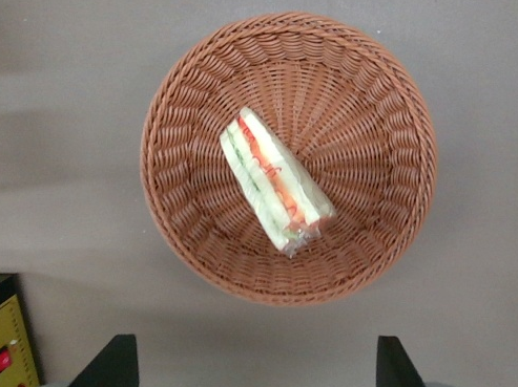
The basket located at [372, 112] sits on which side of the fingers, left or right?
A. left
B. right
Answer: B
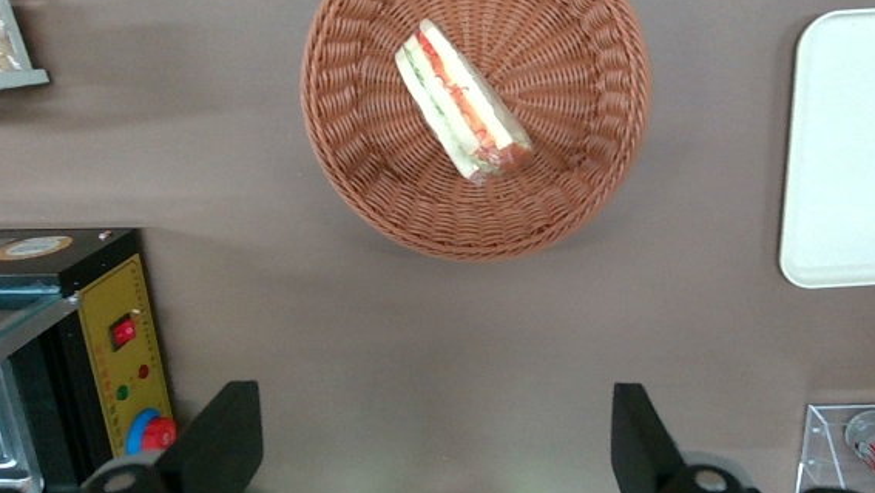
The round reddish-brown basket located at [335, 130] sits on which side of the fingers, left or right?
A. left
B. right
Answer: A
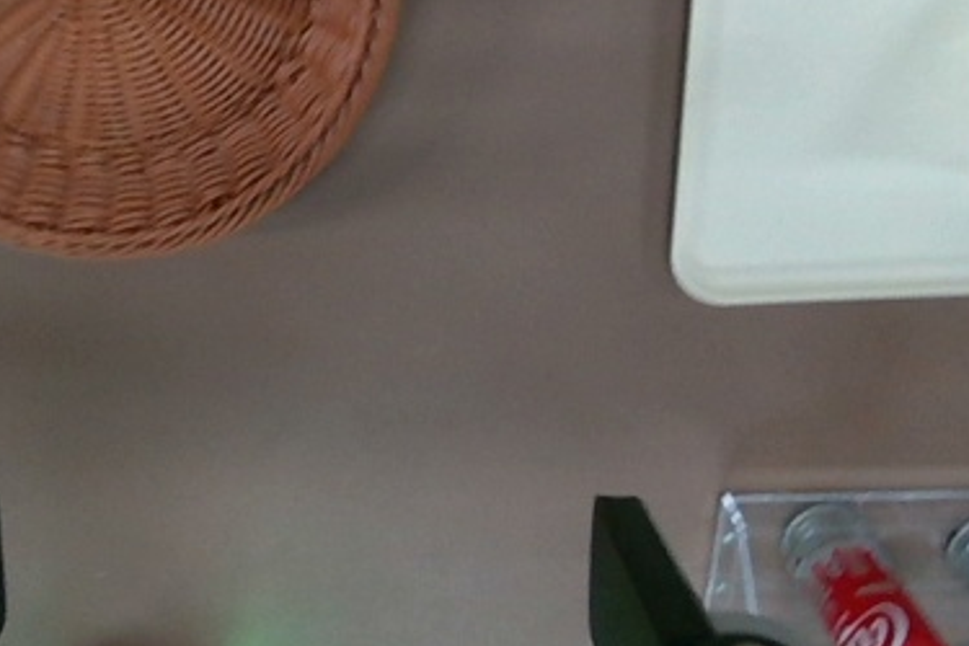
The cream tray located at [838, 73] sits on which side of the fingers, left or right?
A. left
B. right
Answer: B
